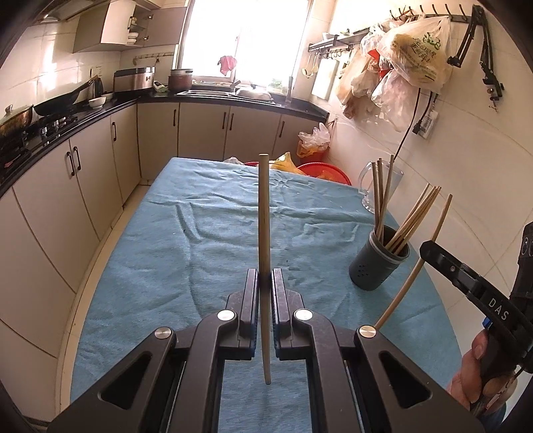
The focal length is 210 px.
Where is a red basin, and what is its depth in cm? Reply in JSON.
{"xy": [323, 171], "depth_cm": 102.3}
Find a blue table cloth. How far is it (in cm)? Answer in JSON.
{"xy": [186, 239], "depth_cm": 33.9}
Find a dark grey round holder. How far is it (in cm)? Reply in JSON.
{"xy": [378, 263], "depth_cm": 29.6}
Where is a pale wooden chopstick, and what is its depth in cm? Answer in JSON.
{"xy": [263, 213], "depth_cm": 12.6}
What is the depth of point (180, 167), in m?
0.518
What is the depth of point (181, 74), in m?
1.282
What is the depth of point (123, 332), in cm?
18.9
